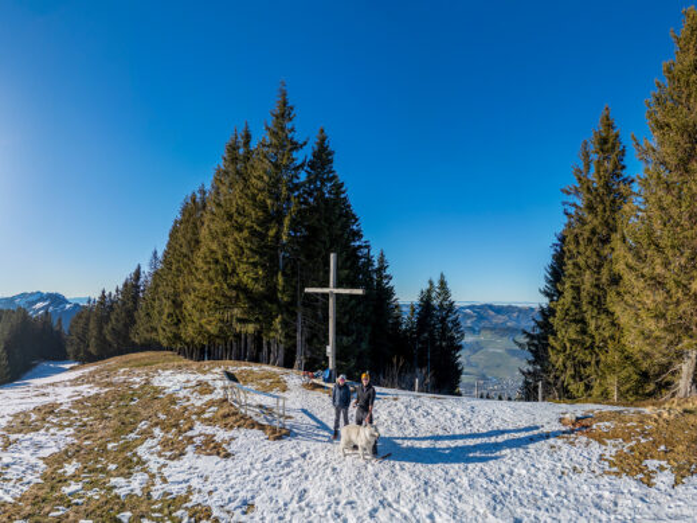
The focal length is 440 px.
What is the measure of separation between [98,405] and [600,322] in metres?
21.6

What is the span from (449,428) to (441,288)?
3361 centimetres

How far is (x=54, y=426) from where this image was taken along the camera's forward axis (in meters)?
14.4

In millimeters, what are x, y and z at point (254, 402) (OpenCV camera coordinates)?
(-2995, 4641, 14670)

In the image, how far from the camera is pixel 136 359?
3902 cm

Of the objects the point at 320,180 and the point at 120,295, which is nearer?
the point at 320,180

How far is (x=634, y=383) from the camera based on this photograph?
19.4 m

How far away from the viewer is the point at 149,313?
166ft

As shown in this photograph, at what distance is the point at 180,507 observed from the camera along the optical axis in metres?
8.34

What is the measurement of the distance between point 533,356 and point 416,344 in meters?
15.7

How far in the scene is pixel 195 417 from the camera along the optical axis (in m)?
13.5

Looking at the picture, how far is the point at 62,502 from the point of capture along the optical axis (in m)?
8.99

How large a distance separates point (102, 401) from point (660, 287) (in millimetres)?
21248

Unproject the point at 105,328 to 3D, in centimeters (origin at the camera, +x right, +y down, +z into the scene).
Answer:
(-3427, 967, 6594)

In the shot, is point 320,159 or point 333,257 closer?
point 333,257

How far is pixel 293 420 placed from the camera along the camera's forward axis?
42.4ft

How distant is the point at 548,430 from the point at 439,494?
182 inches

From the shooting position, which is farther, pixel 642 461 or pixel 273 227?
pixel 273 227

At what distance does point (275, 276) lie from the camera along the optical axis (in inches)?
976

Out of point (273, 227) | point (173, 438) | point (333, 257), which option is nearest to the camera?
point (173, 438)

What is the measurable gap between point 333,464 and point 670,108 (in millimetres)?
17152

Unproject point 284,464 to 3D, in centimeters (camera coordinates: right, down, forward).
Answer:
(-135, 444, 971)

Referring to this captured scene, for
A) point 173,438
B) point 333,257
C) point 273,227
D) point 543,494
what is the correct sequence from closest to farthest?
point 543,494, point 173,438, point 333,257, point 273,227
